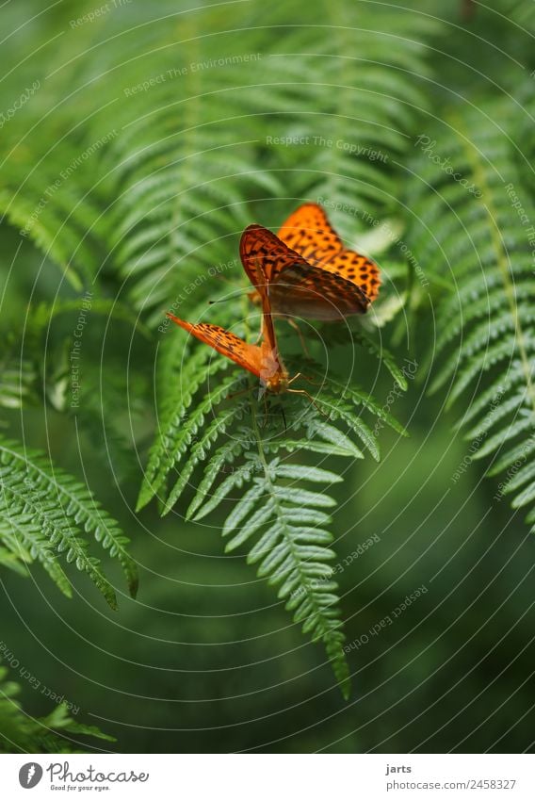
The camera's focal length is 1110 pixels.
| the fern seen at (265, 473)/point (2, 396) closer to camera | The fern seen at (265, 473) |
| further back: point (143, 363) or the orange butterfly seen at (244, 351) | Point (143, 363) |
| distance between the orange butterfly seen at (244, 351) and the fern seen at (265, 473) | 3.8 cm |
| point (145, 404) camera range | 43.8 cm |
